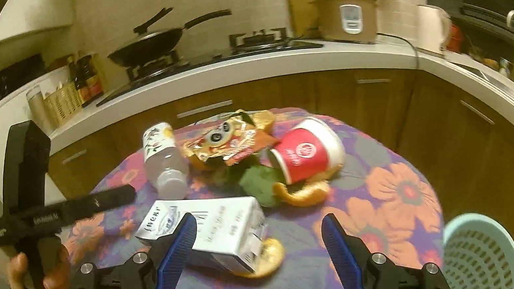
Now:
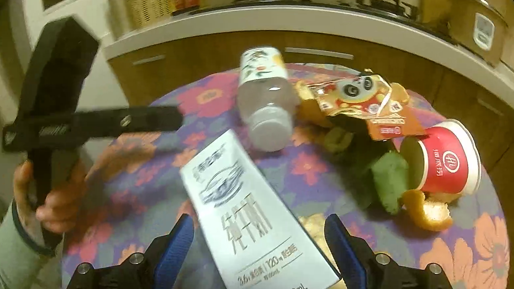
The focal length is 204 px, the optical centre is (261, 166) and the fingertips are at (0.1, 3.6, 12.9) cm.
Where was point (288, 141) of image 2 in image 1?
[187, 190]
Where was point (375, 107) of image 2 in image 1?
[235, 141]
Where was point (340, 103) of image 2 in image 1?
[211, 150]
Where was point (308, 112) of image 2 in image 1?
[197, 164]
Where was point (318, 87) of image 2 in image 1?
[194, 145]
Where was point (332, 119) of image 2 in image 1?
[207, 163]
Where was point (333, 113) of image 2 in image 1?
[205, 159]
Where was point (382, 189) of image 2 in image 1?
[253, 194]
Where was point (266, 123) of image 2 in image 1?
[166, 183]
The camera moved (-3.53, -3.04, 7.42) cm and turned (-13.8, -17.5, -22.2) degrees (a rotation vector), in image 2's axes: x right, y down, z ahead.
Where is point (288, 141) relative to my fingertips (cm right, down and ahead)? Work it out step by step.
Match in image 1: (187, 190)
Lens distortion: too large to triangulate
Depth: about 18.4 cm
Right of the camera = (x - centre x) * depth / focal length = (288 - 261) * 18.4 / 204 = 2.4 cm
Down from the camera = (y - centre y) * depth / focal length = (141 - 166) * 18.4 / 204 = -2.3 cm
From the fingertips = (right, down, depth) - fingertips = (2.4, -2.3, 18.4) - (0.1, 3.6, 12.9) = (2.3, -5.9, 5.5) cm
Would closing now pinch that exact spot? no
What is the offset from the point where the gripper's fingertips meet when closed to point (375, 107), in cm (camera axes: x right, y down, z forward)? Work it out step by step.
Match in image 1: (235, 141)
Lens distortion: too large to triangulate
Depth: about 15.3 cm
Right of the camera: about 10.0 cm
Down from the camera: about -5.2 cm
From the fingertips = (right, down, depth) - fingertips = (10.0, -5.2, 15.3) - (0.1, 3.6, 12.9) = (9.9, -8.8, 2.4) cm
Would closing now pinch that exact spot? no
